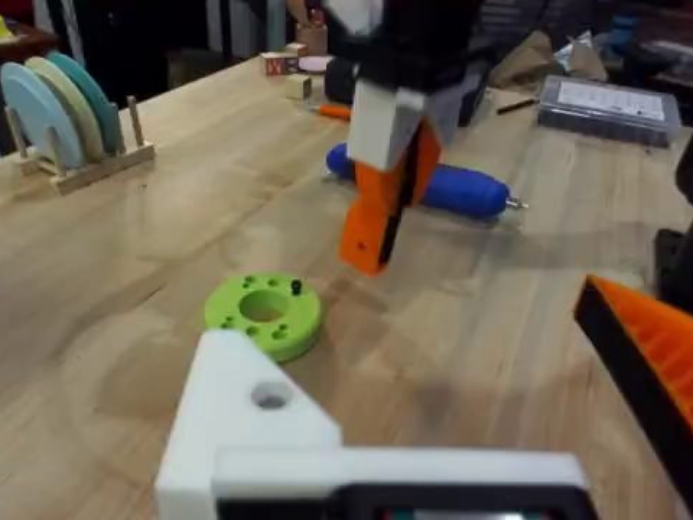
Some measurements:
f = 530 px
Is the spot at x=231, y=90 less than 100 cm from the camera? yes
The spot at x=318, y=283 vs the spot at x=20, y=201: is the first one farther from the camera? no
If I'm looking through this camera, how far away is the spot at x=614, y=471? Give it in centimetres. A rough figure will do. Leave out the unit. 33
Along the viewing direction, how far away is the spot at x=26, y=423? Give it in centimetres. A rough figure will do. Leave out the unit. 32
